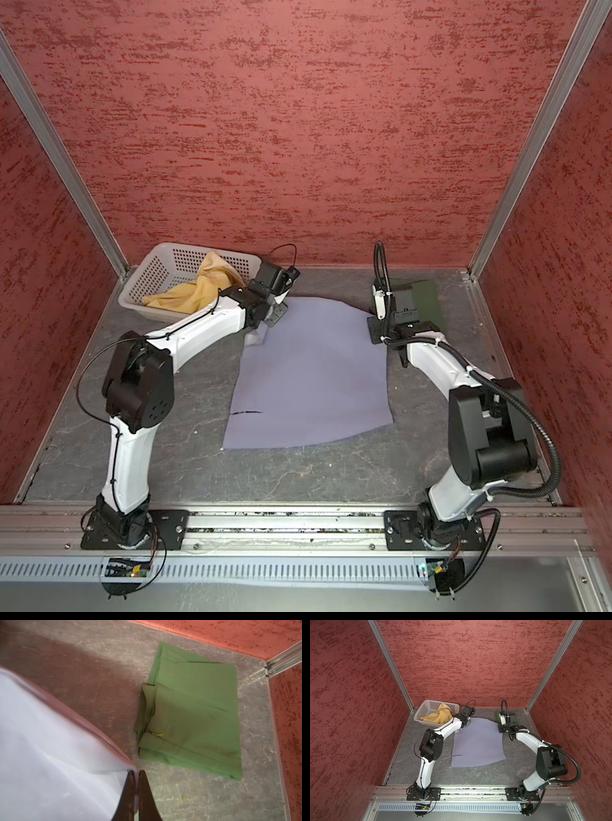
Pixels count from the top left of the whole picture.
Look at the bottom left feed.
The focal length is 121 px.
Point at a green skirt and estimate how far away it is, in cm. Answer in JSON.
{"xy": [193, 717], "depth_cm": 23.7}
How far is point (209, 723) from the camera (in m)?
0.235
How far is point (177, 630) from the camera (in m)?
0.353
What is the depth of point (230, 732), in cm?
23.6
